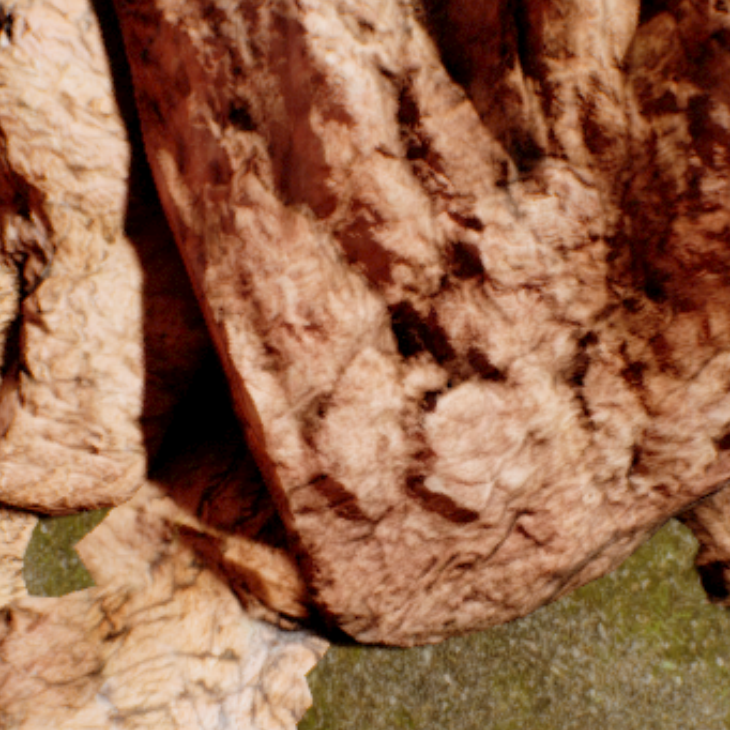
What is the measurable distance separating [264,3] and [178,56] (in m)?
0.95

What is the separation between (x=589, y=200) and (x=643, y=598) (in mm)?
3673

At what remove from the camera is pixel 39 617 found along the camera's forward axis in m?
6.76

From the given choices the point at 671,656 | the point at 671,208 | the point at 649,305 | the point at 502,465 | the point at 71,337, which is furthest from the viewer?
the point at 71,337

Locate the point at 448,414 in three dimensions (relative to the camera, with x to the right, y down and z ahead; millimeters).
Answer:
(636, 391, 5064)

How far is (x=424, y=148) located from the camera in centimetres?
493

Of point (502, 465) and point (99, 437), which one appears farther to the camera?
point (99, 437)

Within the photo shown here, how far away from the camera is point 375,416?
5.22 meters

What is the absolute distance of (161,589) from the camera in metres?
6.62

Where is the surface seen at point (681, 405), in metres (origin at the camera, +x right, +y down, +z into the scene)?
(2.45, 0.33, 5.10)

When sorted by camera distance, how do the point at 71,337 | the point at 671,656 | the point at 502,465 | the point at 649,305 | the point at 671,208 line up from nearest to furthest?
the point at 671,208
the point at 649,305
the point at 502,465
the point at 671,656
the point at 71,337

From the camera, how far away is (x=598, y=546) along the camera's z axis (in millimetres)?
5758

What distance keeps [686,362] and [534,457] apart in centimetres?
132

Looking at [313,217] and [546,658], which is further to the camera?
[546,658]

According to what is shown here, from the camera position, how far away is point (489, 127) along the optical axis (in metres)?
4.95

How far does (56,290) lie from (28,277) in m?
0.70

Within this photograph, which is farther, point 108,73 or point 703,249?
point 108,73

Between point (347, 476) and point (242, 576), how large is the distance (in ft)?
5.88

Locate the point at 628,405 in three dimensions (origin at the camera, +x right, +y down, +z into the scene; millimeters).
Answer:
(2039, 331, 5129)

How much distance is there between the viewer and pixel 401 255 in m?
5.13

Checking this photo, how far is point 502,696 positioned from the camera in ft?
19.5

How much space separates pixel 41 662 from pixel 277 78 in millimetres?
5430

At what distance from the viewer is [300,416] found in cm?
547
